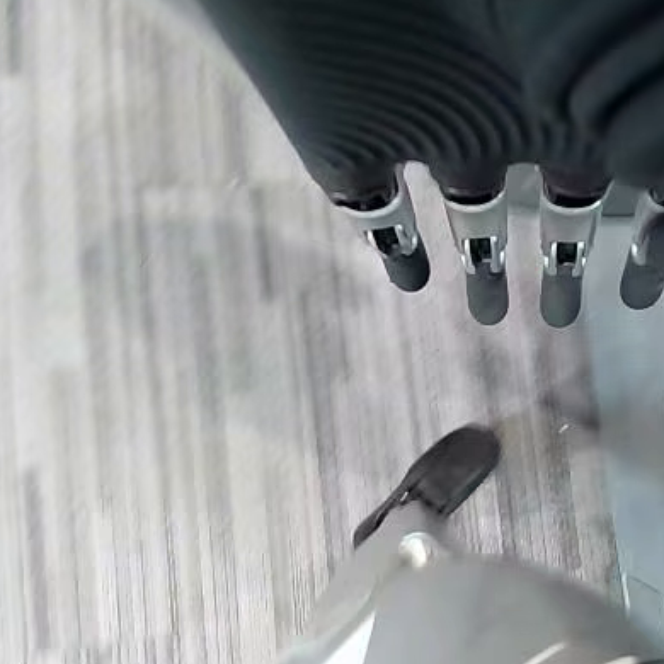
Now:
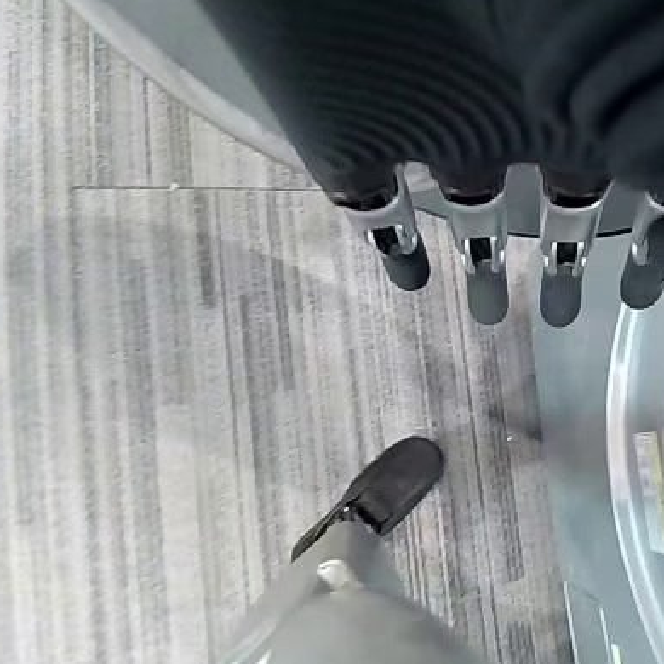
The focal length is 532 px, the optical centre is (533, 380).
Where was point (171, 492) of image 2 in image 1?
[238, 479]
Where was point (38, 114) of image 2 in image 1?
[104, 113]
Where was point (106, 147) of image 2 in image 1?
[168, 148]
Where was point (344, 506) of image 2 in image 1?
[404, 491]
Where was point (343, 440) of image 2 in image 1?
[400, 427]
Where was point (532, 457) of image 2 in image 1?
[588, 446]
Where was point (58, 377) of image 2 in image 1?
[132, 368]
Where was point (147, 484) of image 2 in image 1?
[216, 471]
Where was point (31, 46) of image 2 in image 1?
[95, 46]
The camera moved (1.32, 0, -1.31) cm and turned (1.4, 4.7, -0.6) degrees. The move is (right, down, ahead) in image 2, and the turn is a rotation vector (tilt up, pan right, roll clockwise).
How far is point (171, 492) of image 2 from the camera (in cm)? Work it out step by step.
Same point in image 1: (238, 479)
Lens distortion: small
Without the rotation = (238, 479) rotated by (-1.4, -4.7, 0.6) degrees = (175, 494)
Parallax in x = 175 − 171 = 4 px, too small to triangulate
Estimated depth ≈ 54.5 cm
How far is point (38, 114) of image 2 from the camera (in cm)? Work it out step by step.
Same point in image 1: (104, 113)
Lens distortion: small
Without the rotation = (104, 113) rotated by (-1.4, -4.7, 0.6) degrees = (36, 105)
Parallax in y = 105 − 114 = -9 px, too small to triangulate
Estimated depth ≈ 53.1 cm
